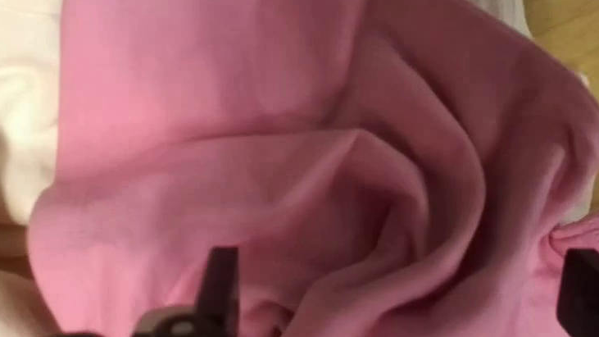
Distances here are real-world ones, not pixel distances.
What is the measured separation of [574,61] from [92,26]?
0.208 meters

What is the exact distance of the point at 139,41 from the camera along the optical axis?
0.739 ft

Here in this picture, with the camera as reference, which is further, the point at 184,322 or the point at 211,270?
the point at 211,270

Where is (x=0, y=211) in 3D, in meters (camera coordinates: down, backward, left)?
(0.017, -0.237, 0.119)

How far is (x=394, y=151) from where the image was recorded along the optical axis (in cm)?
21.5

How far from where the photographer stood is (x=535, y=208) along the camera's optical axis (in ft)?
0.638

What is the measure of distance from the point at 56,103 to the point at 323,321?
138 mm

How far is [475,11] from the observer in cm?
21.4

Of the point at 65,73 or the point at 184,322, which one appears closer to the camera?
the point at 184,322

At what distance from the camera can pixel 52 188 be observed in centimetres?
21.0

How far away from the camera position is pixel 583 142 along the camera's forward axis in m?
0.194

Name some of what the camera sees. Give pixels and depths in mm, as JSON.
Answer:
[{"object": "bright pink t-shirt", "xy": [269, 174], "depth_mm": 215}]

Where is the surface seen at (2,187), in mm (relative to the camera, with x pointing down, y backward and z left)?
(8, -237, 118)

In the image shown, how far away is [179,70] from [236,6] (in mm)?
33

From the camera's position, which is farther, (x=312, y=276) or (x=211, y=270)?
(x=312, y=276)

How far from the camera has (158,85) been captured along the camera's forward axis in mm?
227

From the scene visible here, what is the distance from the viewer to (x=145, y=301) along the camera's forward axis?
0.200 meters

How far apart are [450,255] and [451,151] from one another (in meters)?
0.038
